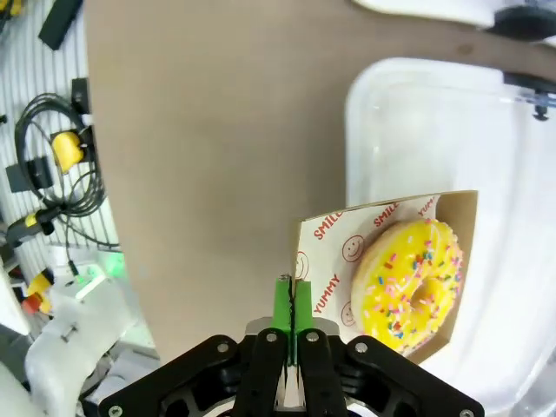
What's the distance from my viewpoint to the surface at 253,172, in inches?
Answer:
10.9 in.
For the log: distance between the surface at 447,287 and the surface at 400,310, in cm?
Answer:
4.6 cm.
